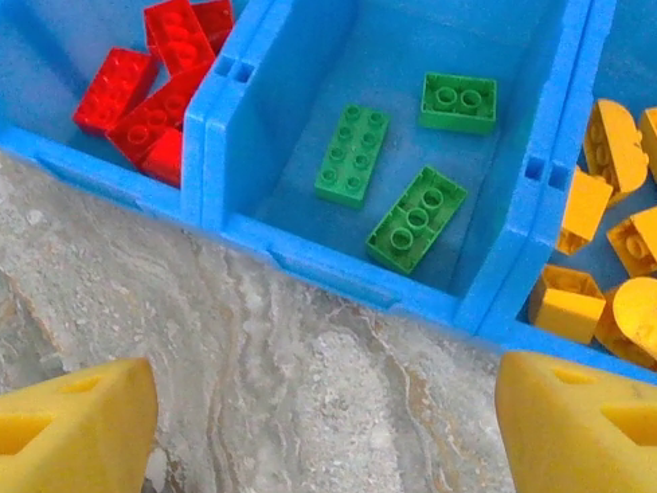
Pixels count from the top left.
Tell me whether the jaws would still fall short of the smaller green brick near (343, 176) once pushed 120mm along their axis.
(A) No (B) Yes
B
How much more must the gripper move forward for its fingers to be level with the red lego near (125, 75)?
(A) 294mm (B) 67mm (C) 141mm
A
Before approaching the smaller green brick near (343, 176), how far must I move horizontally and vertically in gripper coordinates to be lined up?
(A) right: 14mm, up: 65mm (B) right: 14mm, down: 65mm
B
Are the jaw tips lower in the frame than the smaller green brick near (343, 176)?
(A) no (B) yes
B
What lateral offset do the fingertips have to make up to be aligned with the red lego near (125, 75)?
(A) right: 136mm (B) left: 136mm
B
